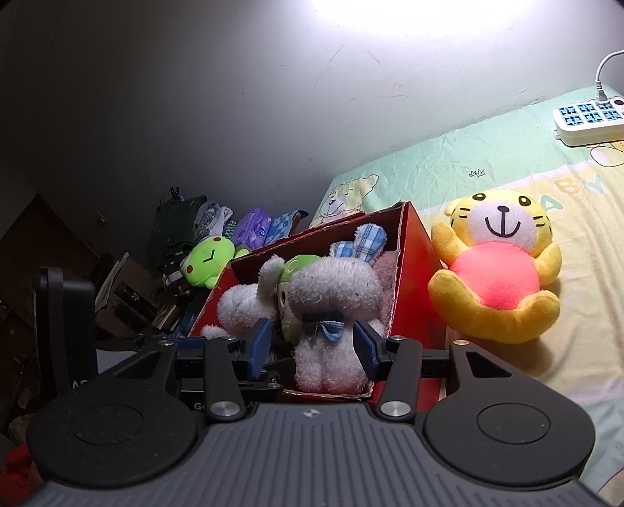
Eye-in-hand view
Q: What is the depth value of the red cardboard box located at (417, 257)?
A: I'd say 25.3 cm.
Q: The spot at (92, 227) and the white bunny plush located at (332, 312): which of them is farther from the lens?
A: The spot at (92, 227), it's more distant.
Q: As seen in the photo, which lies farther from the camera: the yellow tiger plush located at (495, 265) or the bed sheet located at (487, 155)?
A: The bed sheet is deeper.
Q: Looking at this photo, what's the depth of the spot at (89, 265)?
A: I'd estimate 209.5 cm.
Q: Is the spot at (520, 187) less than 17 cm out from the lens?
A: No
